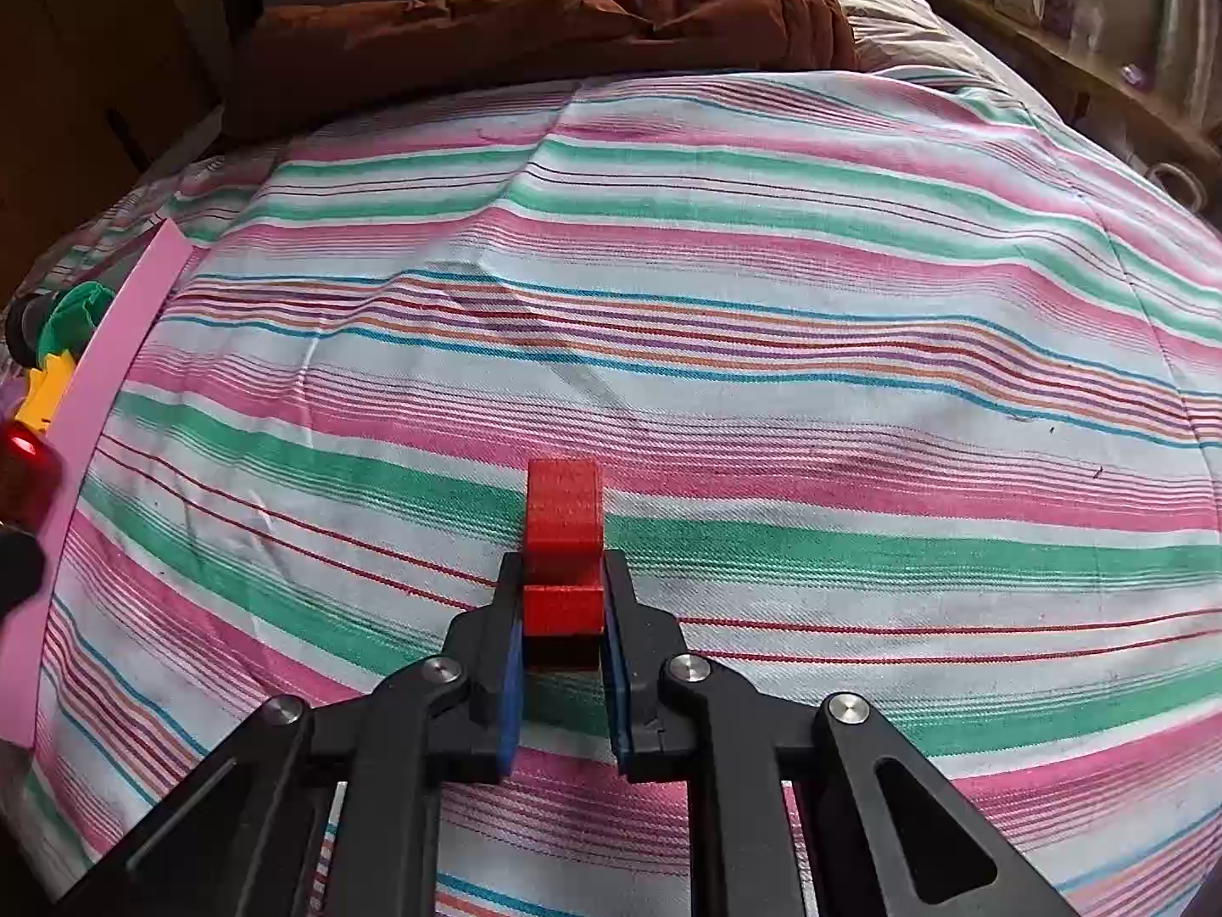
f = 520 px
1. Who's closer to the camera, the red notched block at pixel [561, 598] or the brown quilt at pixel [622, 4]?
the red notched block
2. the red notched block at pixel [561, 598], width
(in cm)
1.5 centimetres
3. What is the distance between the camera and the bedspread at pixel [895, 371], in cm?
13.9 centimetres
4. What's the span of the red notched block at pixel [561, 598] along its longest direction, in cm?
3.6 centimetres
